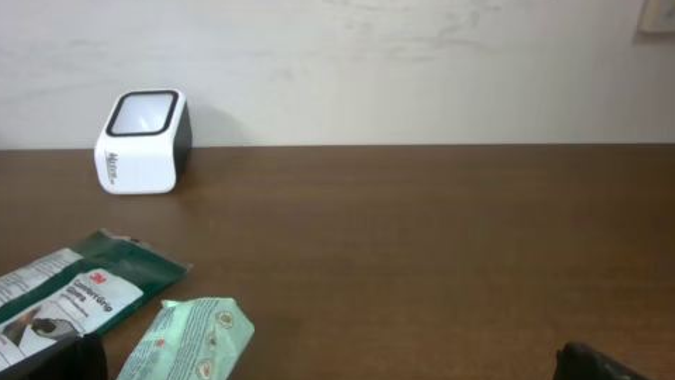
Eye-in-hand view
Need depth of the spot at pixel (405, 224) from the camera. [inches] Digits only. 17.9
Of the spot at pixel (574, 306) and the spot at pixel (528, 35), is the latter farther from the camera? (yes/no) yes
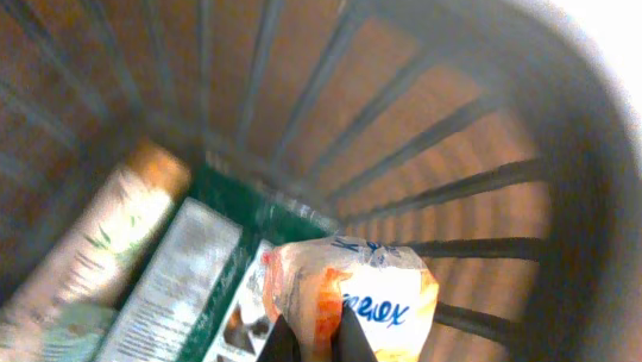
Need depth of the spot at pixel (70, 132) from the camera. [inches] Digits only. 10.3
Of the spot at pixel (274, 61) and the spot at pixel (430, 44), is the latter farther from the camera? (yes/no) no
